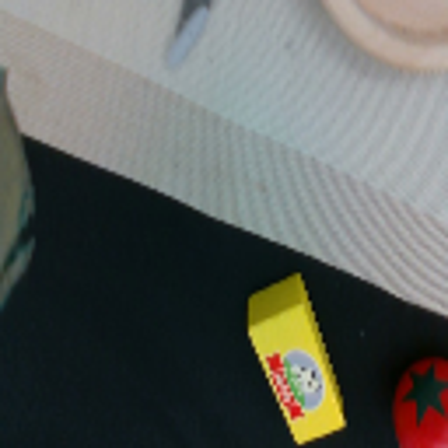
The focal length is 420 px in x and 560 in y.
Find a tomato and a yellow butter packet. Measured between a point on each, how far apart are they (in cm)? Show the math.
Tomato: pixel (421, 404), depth ≈ 26.2 cm
Yellow butter packet: pixel (285, 330), depth ≈ 25.5 cm
Gap across the image ≈ 9.1 cm
Depth gap = 26.2 − 25.5 = 0.7 cm
Straight-line distance = √(gap across the image² + depth gap²) = √(9.1² + 0.7²) = 9.1 cm
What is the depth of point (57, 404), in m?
0.31
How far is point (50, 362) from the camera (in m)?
0.30
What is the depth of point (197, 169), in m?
0.23
